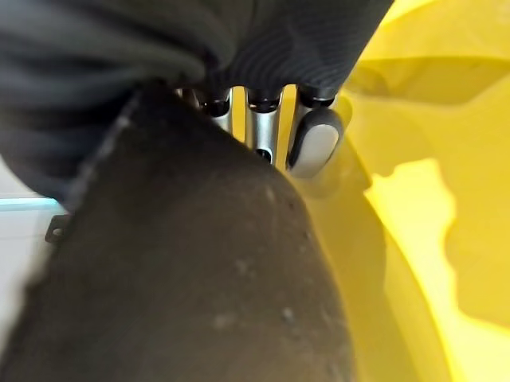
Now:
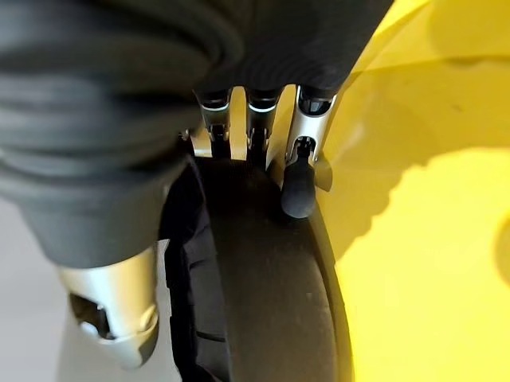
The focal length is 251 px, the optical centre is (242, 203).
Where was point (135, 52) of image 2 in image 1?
on the gripper
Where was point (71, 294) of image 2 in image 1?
on the gripper
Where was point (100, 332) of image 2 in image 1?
on the gripper
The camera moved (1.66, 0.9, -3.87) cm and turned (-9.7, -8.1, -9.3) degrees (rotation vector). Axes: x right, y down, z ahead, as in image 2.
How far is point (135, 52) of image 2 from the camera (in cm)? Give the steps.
Match in image 1: it moves with the camera, so can't triangulate
Depth: about 4.2 cm
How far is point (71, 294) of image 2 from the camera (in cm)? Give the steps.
Match in image 1: it moves with the camera, so can't triangulate
Depth: about 7.3 cm
